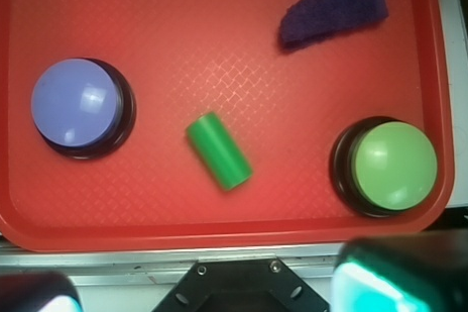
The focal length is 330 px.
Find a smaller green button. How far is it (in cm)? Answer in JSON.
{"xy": [393, 166], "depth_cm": 25.6}
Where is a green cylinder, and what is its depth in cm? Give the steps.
Pixel: (218, 150)
Edge pixels: (196, 119), (241, 184)
Apparent size = sqrt((241 - 196)**2 + (184 - 119)**2) = 79 px
Real size ~ 6.5 cm
Distance = focal length * real size / apparent size = 330 * 6.5 / 79 = 27.2 cm
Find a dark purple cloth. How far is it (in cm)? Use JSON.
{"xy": [337, 1], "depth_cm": 28.0}
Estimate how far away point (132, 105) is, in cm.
27.8
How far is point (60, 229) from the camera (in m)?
0.28
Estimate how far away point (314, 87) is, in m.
0.29
